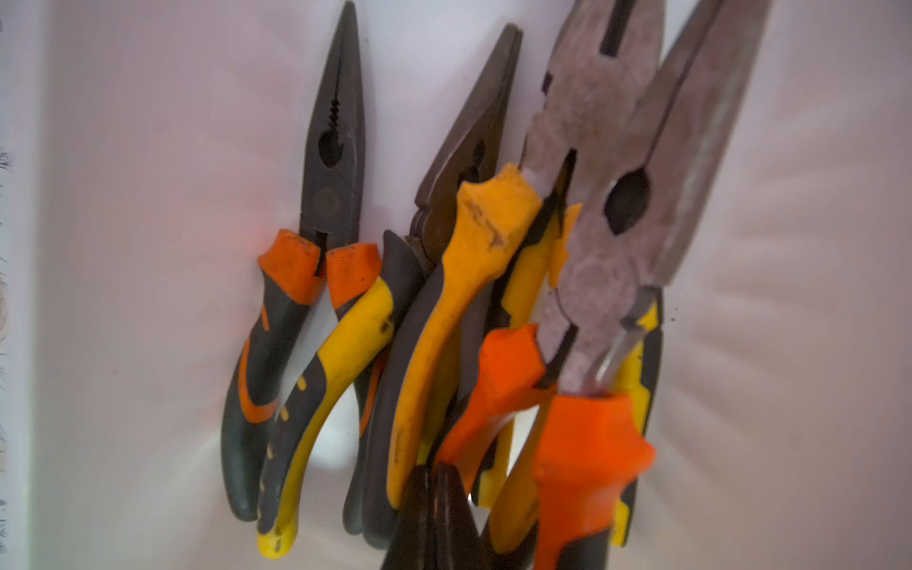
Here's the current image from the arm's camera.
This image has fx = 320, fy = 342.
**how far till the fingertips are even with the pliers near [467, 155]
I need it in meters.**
Roughly 0.034 m ahead of the tips.

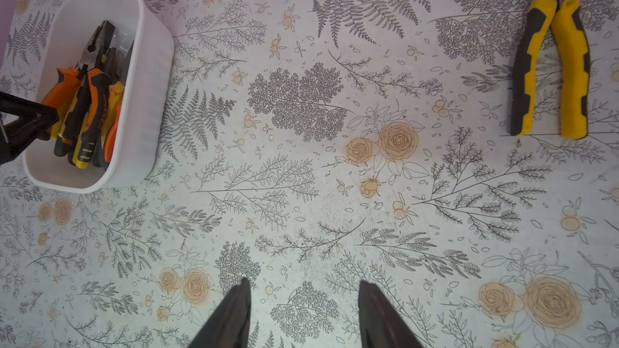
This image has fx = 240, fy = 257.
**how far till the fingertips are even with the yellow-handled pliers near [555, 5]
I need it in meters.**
Roughly 0.188 m ahead of the tips.

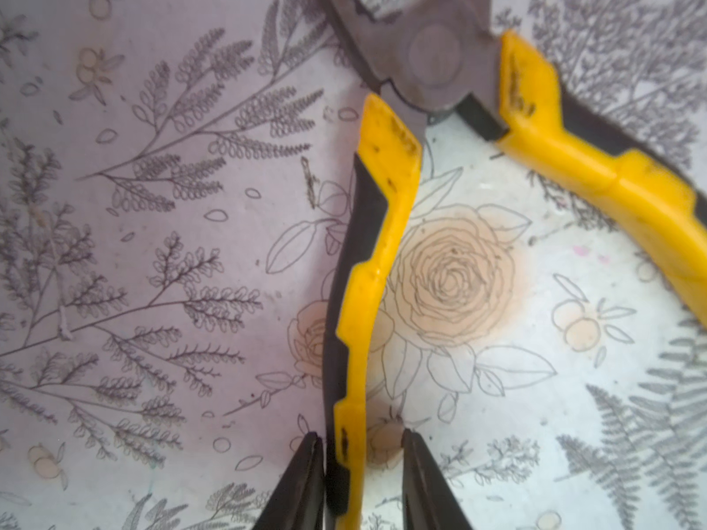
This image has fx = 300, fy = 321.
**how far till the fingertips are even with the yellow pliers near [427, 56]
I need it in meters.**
Roughly 0.017 m ahead of the tips.

